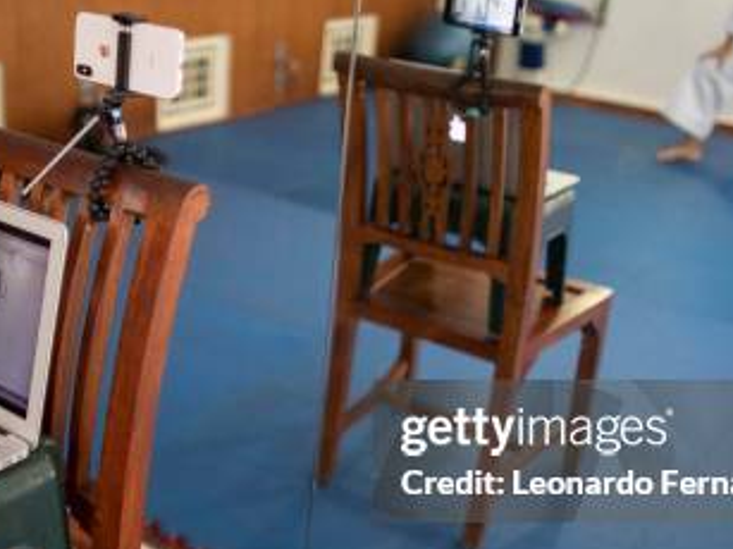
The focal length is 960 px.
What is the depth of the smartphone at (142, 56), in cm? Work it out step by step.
Edge pixels: (73, 45), (184, 66)
True size across the line of sight ~ 13.1 cm
Apparent size = sqrt((184 - 73)**2 + (66 - 45)**2) = 113 px
Distance from the camera = focal length * true size / apparent size = 960 * 13.1 / 113 = 111.3 cm
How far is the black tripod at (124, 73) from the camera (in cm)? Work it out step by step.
Edge pixels: (158, 23), (95, 220)
True size across the line of sight ~ 23.7 cm
Apparent size = sqrt((158 - 95)**2 + (220 - 23)**2) = 207 px
Distance from the camera = focal length * true size / apparent size = 960 * 23.7 / 207 = 109.9 cm
